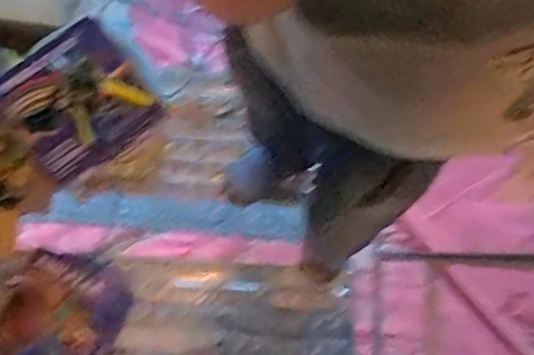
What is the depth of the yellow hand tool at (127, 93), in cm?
104.6
